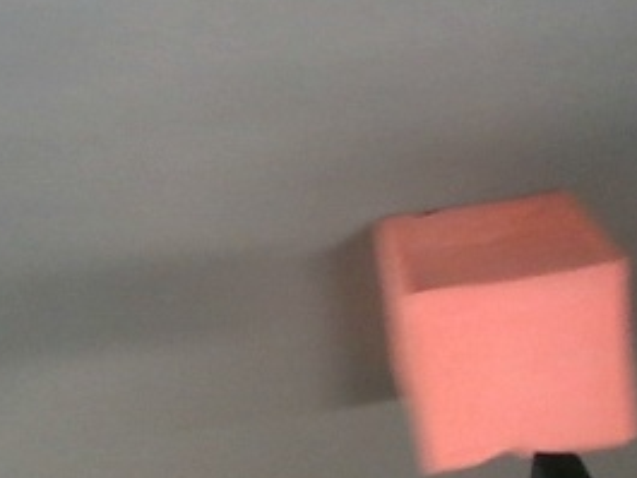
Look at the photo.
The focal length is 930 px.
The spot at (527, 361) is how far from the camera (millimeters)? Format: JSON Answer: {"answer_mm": 261}
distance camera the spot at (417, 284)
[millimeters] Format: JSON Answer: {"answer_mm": 259}
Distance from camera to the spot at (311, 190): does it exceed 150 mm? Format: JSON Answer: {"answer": true}
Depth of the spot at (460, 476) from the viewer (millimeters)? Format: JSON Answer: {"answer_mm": 348}
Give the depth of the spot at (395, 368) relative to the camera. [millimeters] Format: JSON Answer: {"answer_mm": 330}
